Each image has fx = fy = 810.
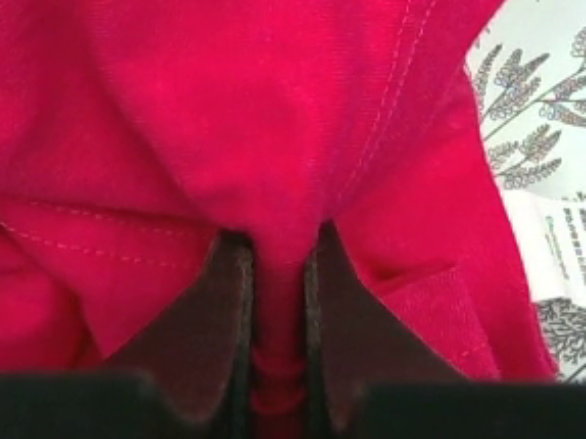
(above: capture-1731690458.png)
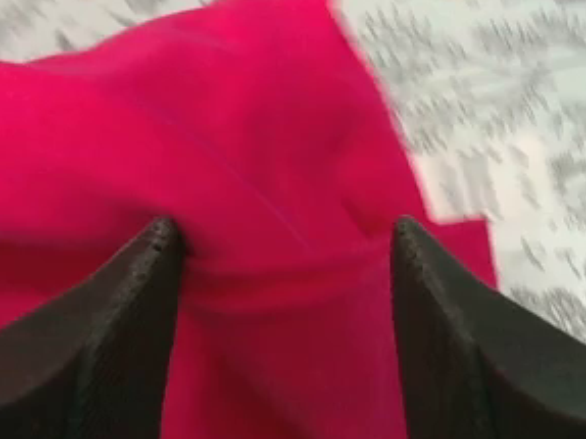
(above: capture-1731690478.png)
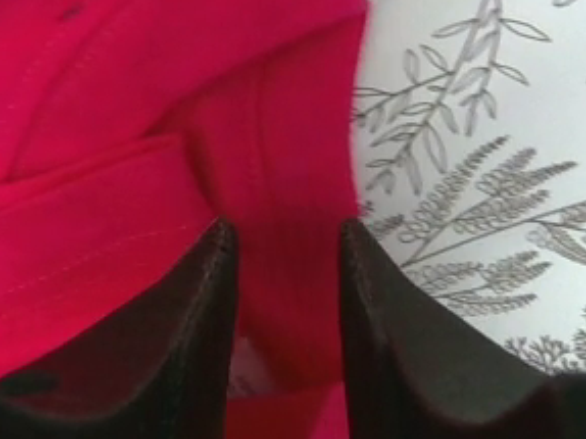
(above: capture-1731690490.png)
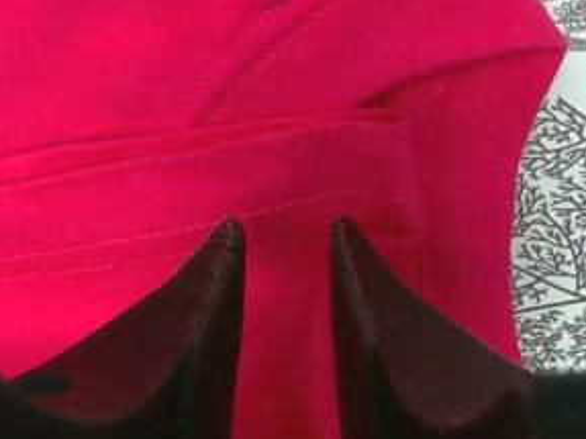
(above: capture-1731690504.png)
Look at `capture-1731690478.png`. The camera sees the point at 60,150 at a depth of 6 inches.
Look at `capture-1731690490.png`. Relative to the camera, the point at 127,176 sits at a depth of 6 inches.
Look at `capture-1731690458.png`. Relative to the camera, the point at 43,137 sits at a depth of 5 inches.
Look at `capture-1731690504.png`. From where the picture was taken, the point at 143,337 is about 4 inches away.
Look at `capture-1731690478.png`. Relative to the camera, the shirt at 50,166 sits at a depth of 6 inches.
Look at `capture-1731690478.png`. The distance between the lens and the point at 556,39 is 13 inches.
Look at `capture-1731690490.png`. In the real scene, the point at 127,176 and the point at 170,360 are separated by 3 inches, point to point.
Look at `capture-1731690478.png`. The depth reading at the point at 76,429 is 3 inches.
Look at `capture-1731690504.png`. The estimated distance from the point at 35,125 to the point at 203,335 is 4 inches.
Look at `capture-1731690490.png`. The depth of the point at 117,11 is 5 inches.
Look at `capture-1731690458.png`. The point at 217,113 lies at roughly 5 inches from the camera.
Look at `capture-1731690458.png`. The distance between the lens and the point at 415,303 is 6 inches.
